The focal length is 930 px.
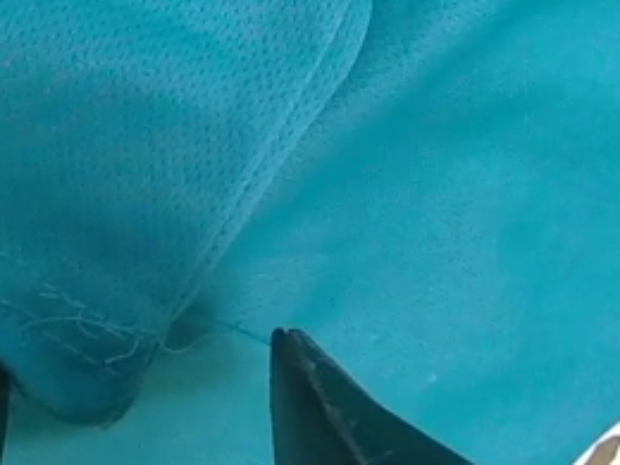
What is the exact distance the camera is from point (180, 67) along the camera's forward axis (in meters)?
0.142

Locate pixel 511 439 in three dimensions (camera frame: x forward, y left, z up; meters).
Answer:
(0.213, -0.043, -0.045)

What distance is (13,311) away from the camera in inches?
5.40

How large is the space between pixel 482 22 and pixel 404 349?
0.214 ft

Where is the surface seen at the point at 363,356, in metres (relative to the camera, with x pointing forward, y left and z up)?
(0.186, -0.010, -0.024)

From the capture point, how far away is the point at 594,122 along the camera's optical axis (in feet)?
0.622

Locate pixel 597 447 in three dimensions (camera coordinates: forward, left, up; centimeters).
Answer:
(23.1, -6.7, -5.0)

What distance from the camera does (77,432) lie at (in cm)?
16.1

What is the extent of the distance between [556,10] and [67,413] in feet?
0.368

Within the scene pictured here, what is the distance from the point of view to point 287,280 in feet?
0.561

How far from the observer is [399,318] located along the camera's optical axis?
18.6 cm

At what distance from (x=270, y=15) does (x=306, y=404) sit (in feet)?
0.214

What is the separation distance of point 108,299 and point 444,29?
0.244 feet

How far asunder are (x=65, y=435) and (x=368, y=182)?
7.0 centimetres

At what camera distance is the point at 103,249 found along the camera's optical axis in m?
0.147

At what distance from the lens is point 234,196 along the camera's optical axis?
0.153 metres

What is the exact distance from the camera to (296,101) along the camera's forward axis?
0.152m

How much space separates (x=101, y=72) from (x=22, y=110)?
0.013 metres
